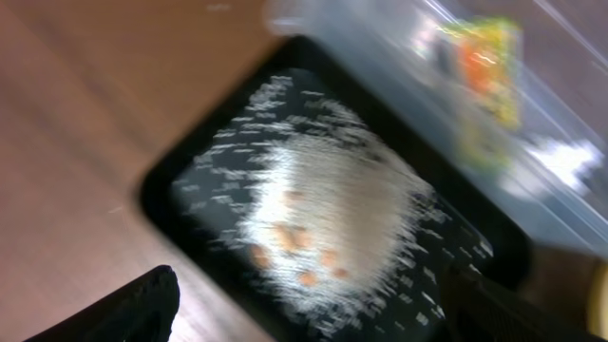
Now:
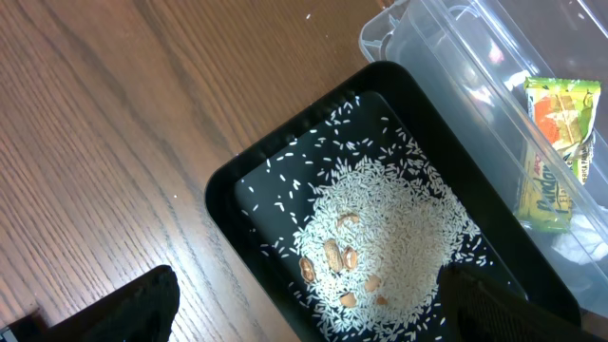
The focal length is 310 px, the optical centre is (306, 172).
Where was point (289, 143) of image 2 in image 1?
[215, 136]
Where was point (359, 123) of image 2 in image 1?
[286, 102]
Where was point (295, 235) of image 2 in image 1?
[240, 224]
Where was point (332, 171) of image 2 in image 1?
[266, 154]
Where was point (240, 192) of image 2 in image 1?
[174, 194]
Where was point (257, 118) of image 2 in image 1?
[182, 116]
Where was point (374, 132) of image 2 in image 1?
[304, 108]
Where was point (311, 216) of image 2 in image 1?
[251, 203]
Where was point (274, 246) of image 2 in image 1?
[220, 240]
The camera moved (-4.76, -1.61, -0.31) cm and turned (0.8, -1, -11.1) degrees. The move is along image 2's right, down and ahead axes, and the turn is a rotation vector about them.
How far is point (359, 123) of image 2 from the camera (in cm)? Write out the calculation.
Same point in image 1: (286, 102)
Lens distortion: small
With the camera's turn undone = (286, 102) rotated by (-0.8, 1, 11.1) degrees = (305, 105)
Parallax in x = 305 - 359 = -54 px
Pixels from centre = 305 - 306 = -1 px
Depth = (focal length * move right - pixels from centre * move ahead) / parallax = (310 * (-4.76) - (-1) * (-0.31)) / (-54) = (-1475.6 - 0.31) / (-54) = -1475.91 / (-54) = 27.3 cm
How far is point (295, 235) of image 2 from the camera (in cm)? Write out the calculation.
Same point in image 1: (240, 224)
Lens distortion: small
With the camera's turn undone = (240, 224) rotated by (-0.8, 1, 11.1) degrees = (236, 215)
Parallax in x = 236 - 295 = -59 px
Pixels from centre = 236 - 306 = -70 px
Depth = (focal length * move right - pixels from centre * move ahead) / parallax = (310 * (-4.76) - (-70) * (-0.31)) / (-59) = (-1475.6 - 21.7) / (-59) = -1497.3 / (-59) = 25.4 cm
